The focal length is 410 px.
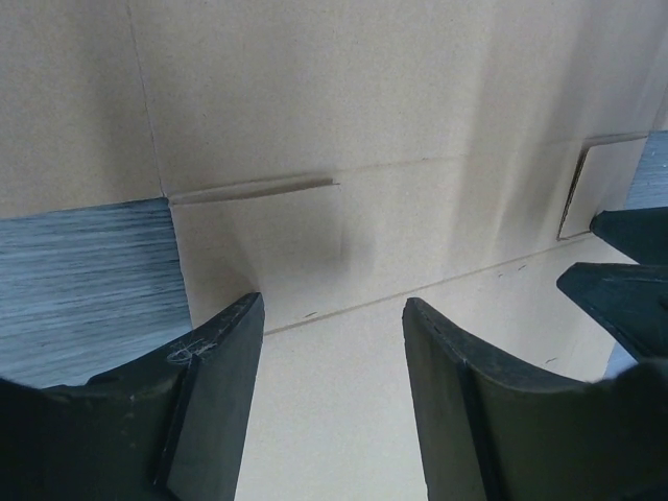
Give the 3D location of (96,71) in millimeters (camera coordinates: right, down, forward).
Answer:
(-60, -46, 102)

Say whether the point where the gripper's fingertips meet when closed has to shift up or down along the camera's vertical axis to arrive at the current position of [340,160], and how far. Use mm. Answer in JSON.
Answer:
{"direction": "up", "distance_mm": 50}

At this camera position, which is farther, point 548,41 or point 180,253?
point 548,41

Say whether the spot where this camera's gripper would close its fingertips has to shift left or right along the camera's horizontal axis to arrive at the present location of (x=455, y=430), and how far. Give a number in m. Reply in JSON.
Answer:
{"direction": "right", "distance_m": 0.027}

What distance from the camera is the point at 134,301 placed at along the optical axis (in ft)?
0.432

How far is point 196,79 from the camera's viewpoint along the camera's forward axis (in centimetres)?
11.3

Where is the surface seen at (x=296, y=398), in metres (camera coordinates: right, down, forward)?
(-0.017, 0.065, 0.182)

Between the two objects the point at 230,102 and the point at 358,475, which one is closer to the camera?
the point at 230,102

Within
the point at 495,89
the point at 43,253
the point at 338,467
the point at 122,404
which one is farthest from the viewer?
the point at 338,467

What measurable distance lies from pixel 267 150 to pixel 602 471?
115 mm

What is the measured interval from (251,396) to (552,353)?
23.4 centimetres

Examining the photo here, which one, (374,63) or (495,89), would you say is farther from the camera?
(495,89)

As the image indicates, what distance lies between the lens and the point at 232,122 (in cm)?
12.2

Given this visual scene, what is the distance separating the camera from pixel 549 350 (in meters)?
0.279

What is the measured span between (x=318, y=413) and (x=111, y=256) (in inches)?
4.68

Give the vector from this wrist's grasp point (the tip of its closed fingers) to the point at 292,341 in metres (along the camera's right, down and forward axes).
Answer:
(-0.015, 0.020, 0.018)

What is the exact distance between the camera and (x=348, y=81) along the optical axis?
0.134 m

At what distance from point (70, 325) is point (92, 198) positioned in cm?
4.2

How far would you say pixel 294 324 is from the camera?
0.541ft

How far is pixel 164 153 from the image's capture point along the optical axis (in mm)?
117

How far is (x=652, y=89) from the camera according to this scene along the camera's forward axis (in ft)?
0.706

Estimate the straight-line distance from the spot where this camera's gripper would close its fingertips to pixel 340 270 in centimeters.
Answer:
1.9

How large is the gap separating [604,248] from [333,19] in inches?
9.04

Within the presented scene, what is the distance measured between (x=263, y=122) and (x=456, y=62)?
78 millimetres

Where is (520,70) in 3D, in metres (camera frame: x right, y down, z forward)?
(0.077, -0.075, 0.167)

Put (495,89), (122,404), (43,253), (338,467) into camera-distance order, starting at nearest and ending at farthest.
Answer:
(122,404) < (43,253) < (495,89) < (338,467)

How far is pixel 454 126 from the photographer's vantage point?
162mm
